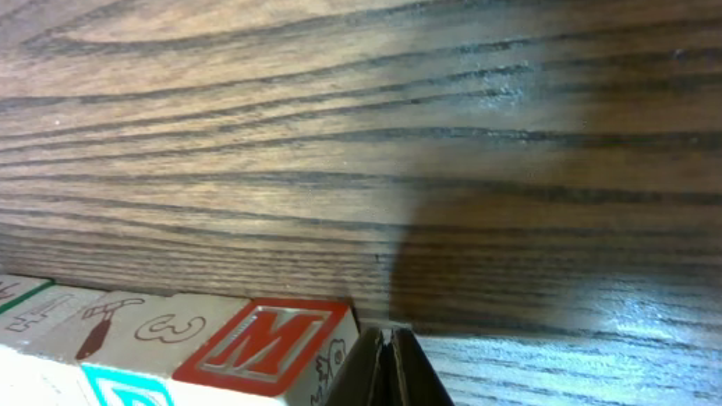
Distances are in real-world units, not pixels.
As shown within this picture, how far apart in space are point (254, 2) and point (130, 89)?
4.4 centimetres

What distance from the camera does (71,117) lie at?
125mm

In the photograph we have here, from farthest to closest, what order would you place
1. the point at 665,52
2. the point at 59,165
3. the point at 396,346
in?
1. the point at 59,165
2. the point at 396,346
3. the point at 665,52

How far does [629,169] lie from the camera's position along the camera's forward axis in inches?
2.76

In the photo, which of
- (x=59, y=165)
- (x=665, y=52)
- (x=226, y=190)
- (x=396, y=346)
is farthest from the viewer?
(x=59, y=165)

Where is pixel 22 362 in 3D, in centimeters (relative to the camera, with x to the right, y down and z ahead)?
(-8.8, 4.1, 12.3)

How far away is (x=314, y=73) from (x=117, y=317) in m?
0.092

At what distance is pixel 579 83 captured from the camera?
68 millimetres

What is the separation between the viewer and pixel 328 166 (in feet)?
0.312

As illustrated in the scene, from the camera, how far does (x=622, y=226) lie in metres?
0.074

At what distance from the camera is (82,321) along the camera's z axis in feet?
0.433

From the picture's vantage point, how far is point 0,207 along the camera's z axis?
16.0 cm

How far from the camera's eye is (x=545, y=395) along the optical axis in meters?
0.095

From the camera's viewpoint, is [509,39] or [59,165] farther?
[59,165]

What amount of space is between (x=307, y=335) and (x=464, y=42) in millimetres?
68

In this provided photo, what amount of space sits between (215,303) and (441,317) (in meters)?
0.062

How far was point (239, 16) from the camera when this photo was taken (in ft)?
0.294

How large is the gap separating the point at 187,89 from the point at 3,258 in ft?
0.415

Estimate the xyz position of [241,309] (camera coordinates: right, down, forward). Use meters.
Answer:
(-0.030, 0.027, 0.117)

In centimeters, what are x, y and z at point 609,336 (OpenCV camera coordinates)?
(4.7, 2.5, 8.3)

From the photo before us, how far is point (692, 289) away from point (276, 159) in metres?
0.082

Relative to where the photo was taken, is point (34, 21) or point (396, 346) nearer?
point (396, 346)

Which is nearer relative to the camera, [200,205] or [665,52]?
[665,52]
